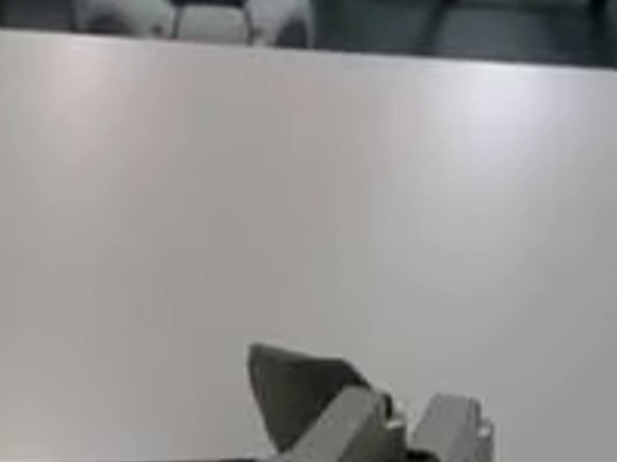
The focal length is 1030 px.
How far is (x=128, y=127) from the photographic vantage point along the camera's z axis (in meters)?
0.52

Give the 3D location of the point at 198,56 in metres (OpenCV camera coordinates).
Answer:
(-0.066, -0.103, 0.606)

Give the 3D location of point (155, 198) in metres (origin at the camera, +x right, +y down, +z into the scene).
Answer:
(-0.070, -0.015, 0.462)

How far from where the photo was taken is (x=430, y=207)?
0.49 meters

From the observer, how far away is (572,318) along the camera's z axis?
433 millimetres

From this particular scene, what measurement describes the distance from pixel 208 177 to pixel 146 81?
0.350ft

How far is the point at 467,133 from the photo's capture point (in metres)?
0.57

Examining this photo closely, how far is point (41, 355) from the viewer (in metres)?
0.36

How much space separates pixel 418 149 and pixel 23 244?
0.724 feet

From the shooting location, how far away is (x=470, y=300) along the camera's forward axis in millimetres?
432

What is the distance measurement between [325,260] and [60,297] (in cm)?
11.6

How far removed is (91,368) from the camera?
0.36 meters

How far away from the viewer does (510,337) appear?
1.364ft

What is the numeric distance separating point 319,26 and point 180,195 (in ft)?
8.45

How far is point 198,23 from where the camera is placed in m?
2.21

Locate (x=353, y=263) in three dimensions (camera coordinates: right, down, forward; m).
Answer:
(0.016, 0.013, 0.443)

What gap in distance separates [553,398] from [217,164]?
0.627ft
